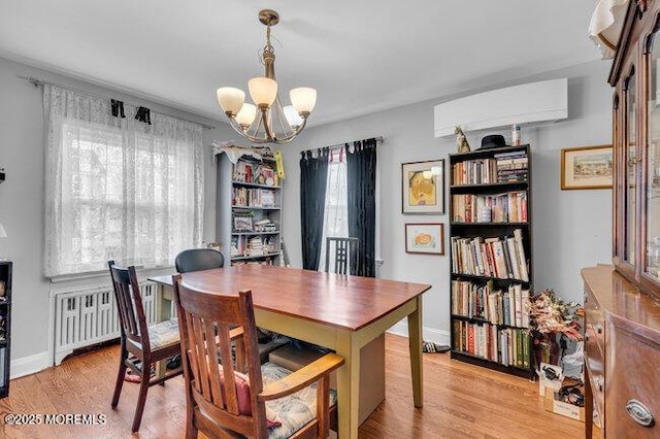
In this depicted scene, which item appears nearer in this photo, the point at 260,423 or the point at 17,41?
the point at 260,423

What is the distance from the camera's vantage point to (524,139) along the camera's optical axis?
2773 mm

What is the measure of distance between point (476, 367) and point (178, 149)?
11.9ft

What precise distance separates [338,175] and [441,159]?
4.18 ft

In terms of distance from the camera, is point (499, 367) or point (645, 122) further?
point (499, 367)

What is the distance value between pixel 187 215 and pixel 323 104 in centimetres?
195

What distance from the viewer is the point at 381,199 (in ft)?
11.9

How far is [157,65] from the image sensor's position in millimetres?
2592

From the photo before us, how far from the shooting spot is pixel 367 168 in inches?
143

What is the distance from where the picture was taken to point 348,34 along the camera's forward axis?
7.03ft

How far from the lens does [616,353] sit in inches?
32.0

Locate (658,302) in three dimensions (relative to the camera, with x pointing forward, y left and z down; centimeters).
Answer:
(91, -94, 24)

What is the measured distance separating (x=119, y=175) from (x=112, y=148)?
252 mm

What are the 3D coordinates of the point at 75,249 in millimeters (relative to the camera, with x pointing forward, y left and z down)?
(2789, 2222, 266)

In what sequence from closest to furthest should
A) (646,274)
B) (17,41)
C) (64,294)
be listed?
(646,274) < (17,41) < (64,294)

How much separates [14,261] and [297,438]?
276 centimetres

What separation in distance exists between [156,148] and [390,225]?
2.61 meters

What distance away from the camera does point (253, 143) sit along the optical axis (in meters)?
4.35

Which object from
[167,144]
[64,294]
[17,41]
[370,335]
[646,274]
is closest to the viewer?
[646,274]

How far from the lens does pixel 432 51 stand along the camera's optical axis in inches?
93.7

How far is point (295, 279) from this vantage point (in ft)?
7.71

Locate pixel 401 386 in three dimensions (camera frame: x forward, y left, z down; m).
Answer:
(2.35, -0.53, 1.23)
